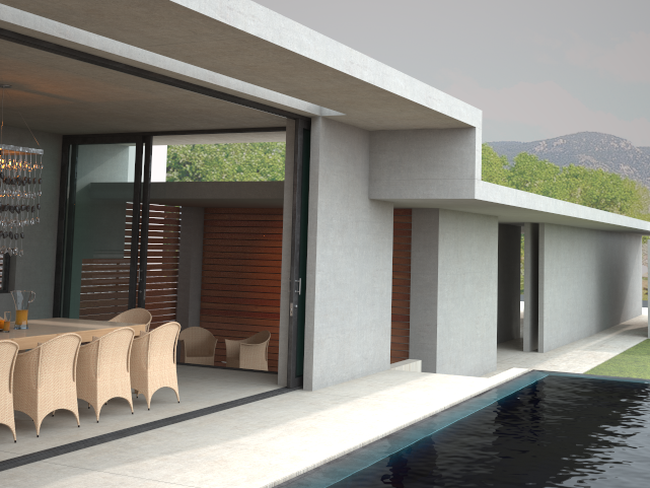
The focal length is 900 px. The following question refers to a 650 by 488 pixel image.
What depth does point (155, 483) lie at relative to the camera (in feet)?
21.7

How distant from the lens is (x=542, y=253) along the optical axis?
67.9ft

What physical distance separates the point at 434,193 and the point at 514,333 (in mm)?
13172

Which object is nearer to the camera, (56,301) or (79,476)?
(79,476)

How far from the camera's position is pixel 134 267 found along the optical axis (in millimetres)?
12989

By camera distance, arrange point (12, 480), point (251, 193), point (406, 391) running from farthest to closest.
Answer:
point (251, 193), point (406, 391), point (12, 480)

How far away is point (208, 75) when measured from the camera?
868 centimetres

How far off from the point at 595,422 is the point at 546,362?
387 inches

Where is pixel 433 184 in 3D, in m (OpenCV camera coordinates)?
(1.41, -0.78, 11.60)

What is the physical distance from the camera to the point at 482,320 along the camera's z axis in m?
16.6

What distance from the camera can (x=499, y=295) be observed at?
22618 mm

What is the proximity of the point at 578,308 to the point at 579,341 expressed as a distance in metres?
0.91

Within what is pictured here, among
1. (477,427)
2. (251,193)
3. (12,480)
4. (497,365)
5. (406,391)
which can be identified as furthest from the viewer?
(497,365)

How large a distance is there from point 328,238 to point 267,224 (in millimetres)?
5432

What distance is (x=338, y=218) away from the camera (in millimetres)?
11252

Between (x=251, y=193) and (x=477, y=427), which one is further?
(x=251, y=193)

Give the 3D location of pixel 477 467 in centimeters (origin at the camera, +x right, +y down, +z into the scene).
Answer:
(122, 177, 728)

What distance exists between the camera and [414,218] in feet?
48.1

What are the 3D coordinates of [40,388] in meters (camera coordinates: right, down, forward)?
(-2.45, 1.23, 7.99)

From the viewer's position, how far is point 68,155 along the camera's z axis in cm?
1363

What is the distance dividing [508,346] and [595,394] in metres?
11.1

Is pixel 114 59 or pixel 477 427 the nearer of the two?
pixel 114 59

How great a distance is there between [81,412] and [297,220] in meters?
3.27
